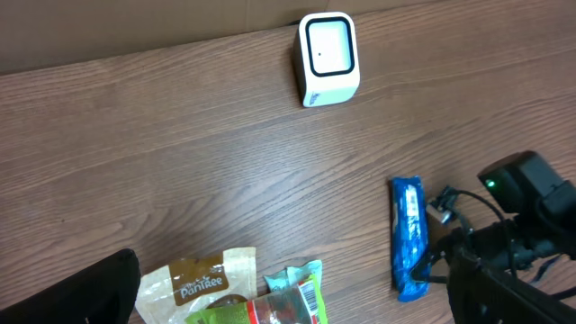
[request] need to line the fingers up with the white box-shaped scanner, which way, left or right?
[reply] Right.
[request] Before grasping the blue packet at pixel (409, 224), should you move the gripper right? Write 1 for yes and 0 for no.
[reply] 1
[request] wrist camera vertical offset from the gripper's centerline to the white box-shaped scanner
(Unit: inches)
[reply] Up 0.8 inches.
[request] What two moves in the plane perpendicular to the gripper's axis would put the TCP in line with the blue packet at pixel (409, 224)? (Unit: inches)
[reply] Right 7.2 inches; down 8.3 inches.
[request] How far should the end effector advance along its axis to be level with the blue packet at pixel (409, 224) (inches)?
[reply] 11.4 inches.
